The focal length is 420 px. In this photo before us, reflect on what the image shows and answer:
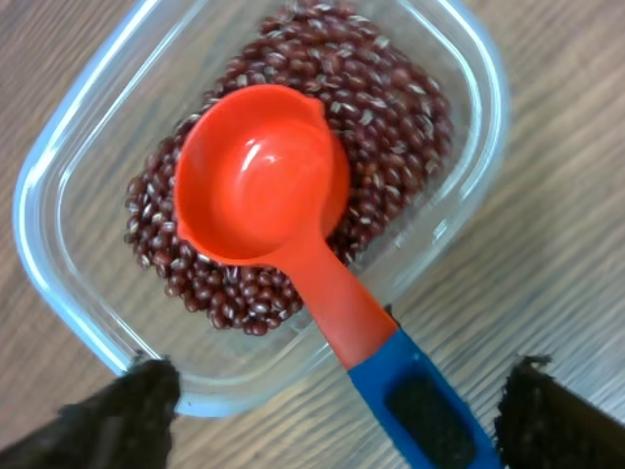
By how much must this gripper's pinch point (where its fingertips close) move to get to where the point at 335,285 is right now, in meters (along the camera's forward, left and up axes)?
(0.030, 0.000, 0.019)

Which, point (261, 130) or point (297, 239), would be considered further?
point (261, 130)

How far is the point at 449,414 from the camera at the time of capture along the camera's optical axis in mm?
108

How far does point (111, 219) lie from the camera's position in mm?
223

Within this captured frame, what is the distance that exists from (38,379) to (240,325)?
137 mm

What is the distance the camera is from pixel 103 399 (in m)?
0.076

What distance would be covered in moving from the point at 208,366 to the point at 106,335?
82 millimetres

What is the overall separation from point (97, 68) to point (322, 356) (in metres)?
0.178

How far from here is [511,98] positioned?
0.590 ft

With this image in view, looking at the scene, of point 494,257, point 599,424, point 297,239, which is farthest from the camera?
point 494,257

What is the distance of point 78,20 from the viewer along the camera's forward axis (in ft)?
0.710

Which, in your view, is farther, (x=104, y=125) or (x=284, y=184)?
(x=104, y=125)

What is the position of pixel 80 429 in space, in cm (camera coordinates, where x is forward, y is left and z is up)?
(6.6, 3.5, -2.9)

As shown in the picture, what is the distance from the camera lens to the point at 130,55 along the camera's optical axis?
0.212m

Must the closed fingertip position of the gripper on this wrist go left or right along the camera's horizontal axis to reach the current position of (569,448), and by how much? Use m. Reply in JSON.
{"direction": "right", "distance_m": 0.037}

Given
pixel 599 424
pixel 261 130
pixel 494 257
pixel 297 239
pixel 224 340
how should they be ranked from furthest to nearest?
pixel 224 340, pixel 494 257, pixel 261 130, pixel 297 239, pixel 599 424

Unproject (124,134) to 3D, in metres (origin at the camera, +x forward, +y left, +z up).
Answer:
(0.217, 0.093, 0.049)

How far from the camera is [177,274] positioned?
0.183 meters

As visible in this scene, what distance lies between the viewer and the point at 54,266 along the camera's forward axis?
0.149 m

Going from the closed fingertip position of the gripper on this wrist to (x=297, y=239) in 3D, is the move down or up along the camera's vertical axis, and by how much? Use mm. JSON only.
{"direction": "up", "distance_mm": 33}

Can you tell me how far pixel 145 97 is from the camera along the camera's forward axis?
21.3 centimetres

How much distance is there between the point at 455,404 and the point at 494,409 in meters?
0.105

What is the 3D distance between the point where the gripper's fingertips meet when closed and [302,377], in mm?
122

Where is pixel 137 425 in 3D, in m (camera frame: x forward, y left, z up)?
(0.078, 0.031, -0.034)

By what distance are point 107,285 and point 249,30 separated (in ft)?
0.480

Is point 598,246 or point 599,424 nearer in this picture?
point 599,424

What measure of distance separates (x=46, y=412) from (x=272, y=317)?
0.154 metres
